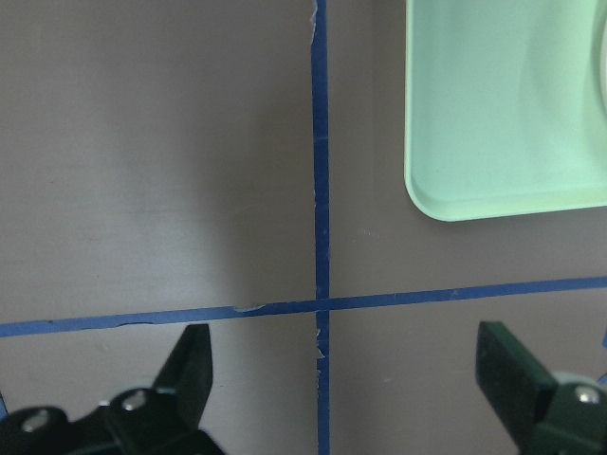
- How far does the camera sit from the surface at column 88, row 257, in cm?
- approximately 28.9 centimetres
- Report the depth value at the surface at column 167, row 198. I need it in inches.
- approximately 11.1 inches
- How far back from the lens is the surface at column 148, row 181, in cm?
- approximately 27.7 centimetres
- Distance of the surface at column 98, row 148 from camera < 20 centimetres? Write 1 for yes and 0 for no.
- 0
